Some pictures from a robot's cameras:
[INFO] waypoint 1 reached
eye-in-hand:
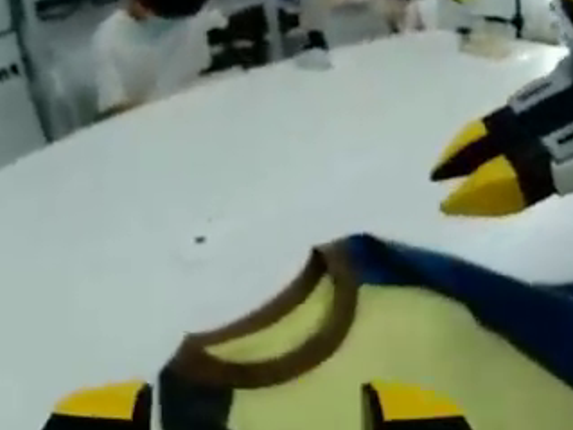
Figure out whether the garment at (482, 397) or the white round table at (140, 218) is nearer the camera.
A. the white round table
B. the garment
B

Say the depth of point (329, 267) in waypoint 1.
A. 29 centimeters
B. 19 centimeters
A

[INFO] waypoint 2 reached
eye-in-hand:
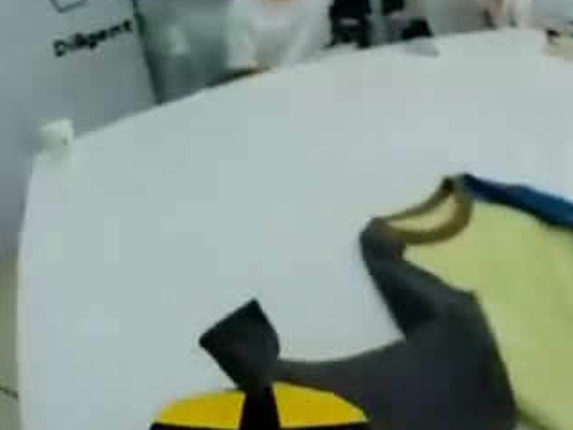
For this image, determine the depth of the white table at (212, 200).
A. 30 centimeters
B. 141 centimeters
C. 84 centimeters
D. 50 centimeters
D

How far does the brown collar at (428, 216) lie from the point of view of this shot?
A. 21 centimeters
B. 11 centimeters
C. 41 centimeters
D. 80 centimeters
C

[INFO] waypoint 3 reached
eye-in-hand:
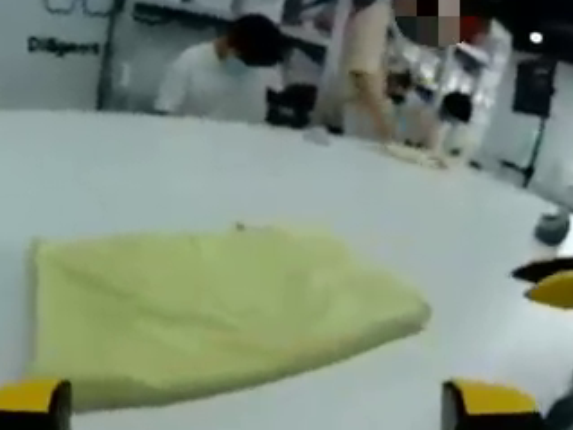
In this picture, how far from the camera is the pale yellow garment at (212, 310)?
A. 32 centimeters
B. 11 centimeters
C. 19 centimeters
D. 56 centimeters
A

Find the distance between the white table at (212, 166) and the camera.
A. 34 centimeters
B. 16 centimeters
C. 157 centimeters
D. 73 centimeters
D

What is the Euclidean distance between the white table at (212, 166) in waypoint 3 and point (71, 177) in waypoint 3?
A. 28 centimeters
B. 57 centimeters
A

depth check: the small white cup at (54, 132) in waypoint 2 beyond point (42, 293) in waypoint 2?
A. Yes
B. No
A

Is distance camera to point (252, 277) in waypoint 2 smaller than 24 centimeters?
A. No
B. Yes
A

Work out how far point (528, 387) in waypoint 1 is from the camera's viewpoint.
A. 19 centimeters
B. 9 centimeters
A

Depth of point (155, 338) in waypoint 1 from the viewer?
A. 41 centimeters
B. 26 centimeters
B

